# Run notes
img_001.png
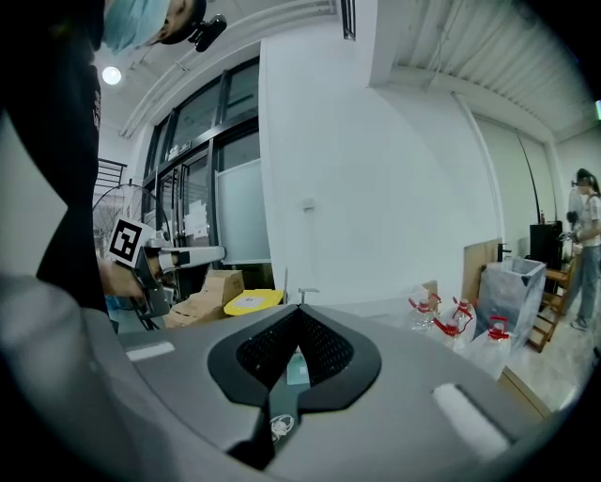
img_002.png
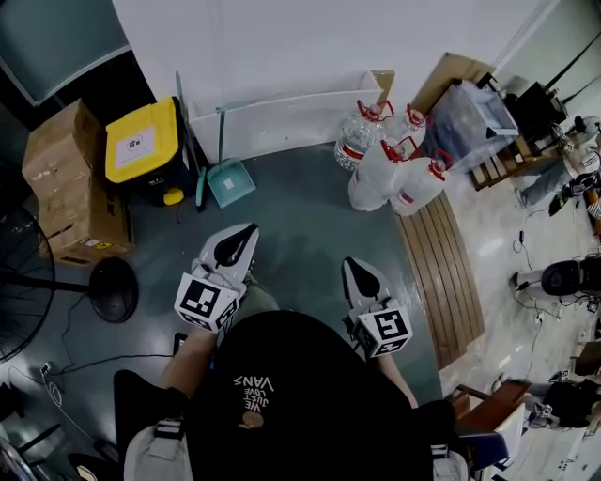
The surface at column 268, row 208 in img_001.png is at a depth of 117cm.
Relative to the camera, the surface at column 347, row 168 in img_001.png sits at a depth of 102cm.
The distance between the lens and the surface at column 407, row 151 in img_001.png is 89cm.
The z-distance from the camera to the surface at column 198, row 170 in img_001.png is 178cm.
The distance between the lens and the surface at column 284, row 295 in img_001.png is 106cm.
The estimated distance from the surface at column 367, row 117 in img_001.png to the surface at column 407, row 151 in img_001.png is 45cm.
